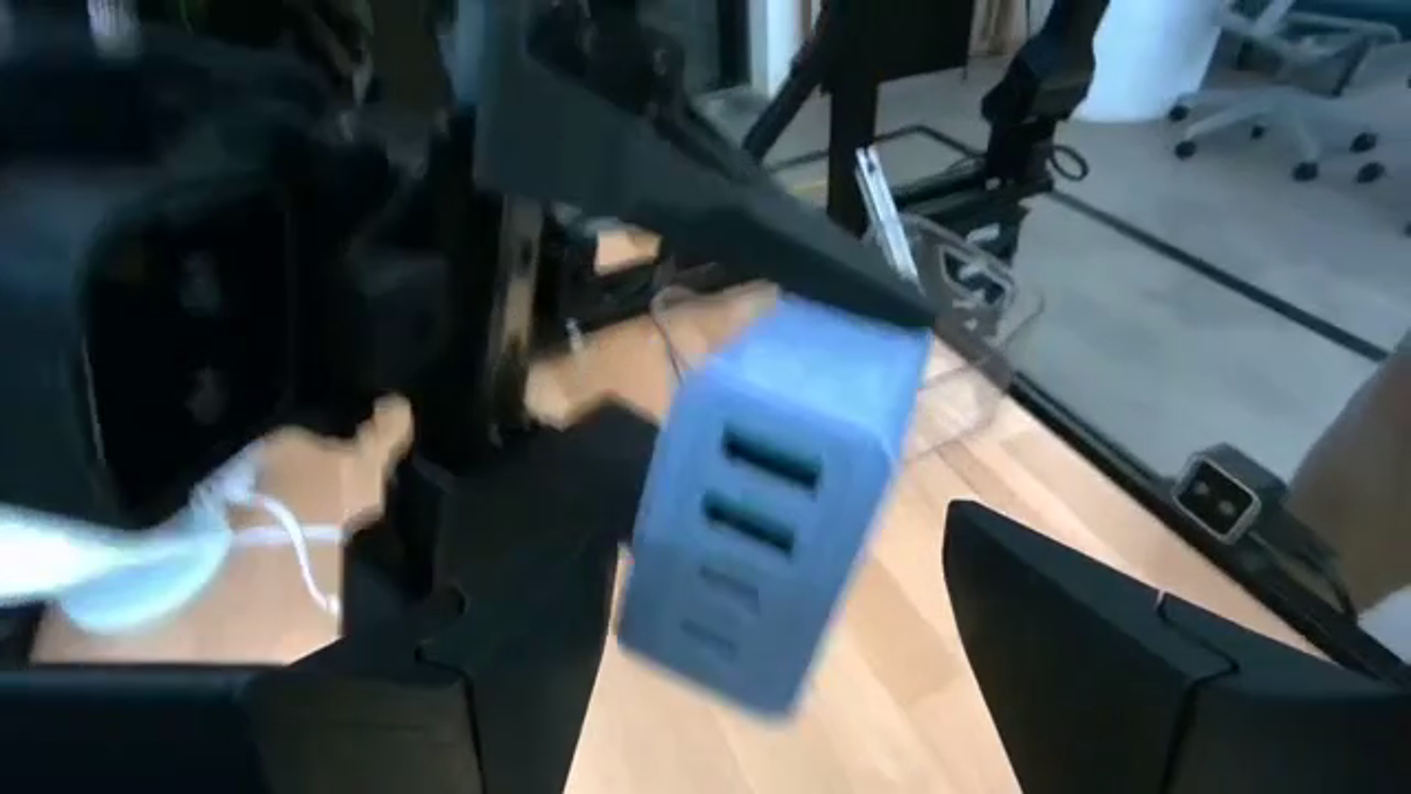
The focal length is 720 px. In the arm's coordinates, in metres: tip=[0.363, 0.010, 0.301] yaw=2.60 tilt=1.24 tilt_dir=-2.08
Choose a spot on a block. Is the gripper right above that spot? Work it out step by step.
Block: at (770, 508)
Where the gripper would land: (778, 529)
Gap right in the picture ≈ -0.001 m
Gap up in the picture ≈ -0.016 m (measured in the arm's xy plane; from this camera angle, the point appears above the landing spot)
Picture right, in the arm's axes = (cos(yaw), sin(yaw)) = (cos(2.60), sin(2.60)) = (-0.857, 0.516)
Picture up, in the arm's axes = (-sin(yaw), cos(yaw)) = (-0.516, -0.857)
Move = gap right × picture right + gap up × picture up = -0.001 × (-0.857, 0.516) + (-0.016) × (-0.516, -0.857) = (0.009, 0.013) m
Goal = tip + move = (0.363, 0.010) + (0.009, 0.013) = (0.372, 0.023) m
Length of the move = √(0.009² + 0.013²) = 0.016 m
Lined up (within 0.02 m)? 0.016 < 0.02, so yes
